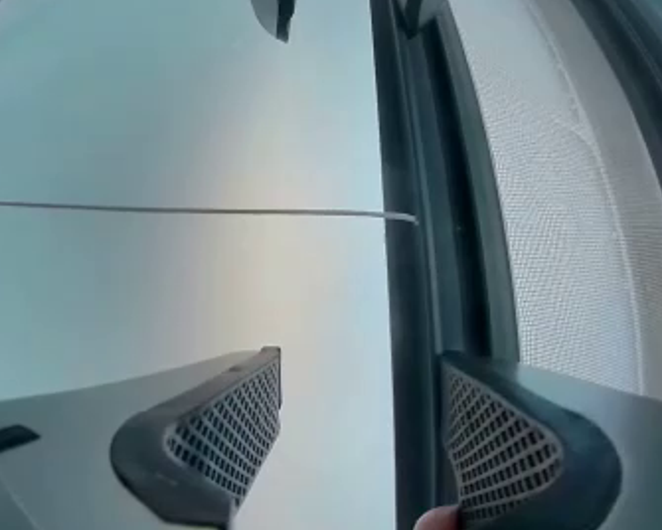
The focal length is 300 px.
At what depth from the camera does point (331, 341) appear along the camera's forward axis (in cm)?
16.8

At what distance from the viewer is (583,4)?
0.151 meters

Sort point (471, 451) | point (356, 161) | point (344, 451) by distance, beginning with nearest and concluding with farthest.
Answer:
point (471, 451) → point (344, 451) → point (356, 161)

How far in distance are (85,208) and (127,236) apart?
4.0 cm

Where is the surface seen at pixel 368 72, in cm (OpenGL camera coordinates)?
(2.8, 14.7, -19.7)

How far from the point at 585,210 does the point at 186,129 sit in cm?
31.4

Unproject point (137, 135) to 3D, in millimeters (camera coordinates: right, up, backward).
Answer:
(-137, 84, -176)

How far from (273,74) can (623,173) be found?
29.7cm

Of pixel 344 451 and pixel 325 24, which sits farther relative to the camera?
pixel 325 24

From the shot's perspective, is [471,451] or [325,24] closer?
[471,451]

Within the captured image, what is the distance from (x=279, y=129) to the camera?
0.184m

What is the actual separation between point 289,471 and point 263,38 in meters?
0.299

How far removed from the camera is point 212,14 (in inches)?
7.68

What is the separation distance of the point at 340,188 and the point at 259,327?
9.5cm

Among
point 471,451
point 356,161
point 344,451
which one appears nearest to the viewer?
point 471,451

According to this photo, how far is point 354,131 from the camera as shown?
18.8cm

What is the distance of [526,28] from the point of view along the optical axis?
22.3cm

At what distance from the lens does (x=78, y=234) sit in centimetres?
16.4

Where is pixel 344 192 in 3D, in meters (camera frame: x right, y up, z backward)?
(0.008, 0.045, -0.181)

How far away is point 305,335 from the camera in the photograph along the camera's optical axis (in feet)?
0.550

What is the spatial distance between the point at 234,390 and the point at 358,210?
0.126 m

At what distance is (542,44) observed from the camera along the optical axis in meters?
0.221
